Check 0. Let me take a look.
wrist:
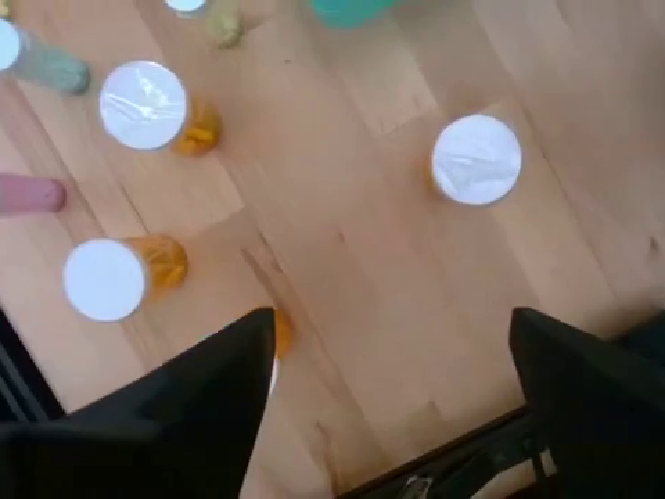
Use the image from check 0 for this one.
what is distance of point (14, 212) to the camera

about 27.6 centimeters

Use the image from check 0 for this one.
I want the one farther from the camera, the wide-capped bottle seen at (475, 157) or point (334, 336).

point (334, 336)

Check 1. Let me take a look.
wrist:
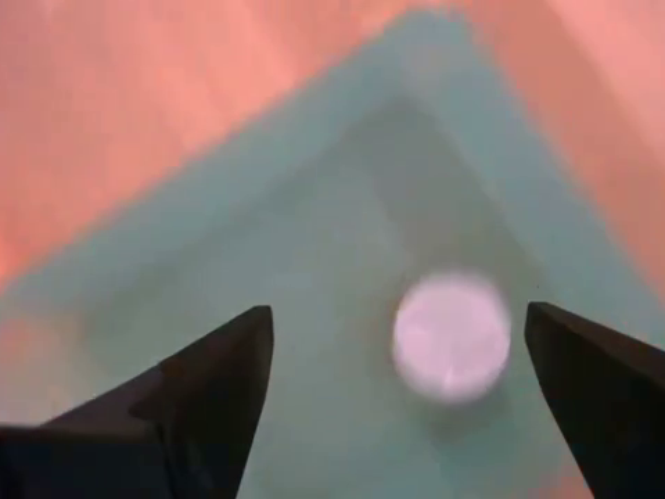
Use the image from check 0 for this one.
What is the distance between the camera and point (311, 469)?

about 31.4 centimeters

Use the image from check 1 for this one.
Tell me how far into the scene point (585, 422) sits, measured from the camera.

about 8.1 centimeters

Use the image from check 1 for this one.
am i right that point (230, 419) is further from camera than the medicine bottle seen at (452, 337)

no

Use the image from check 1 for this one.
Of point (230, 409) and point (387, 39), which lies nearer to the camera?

point (230, 409)

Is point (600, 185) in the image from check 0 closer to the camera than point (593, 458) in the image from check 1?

no

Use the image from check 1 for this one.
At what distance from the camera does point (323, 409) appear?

about 23.9 centimeters

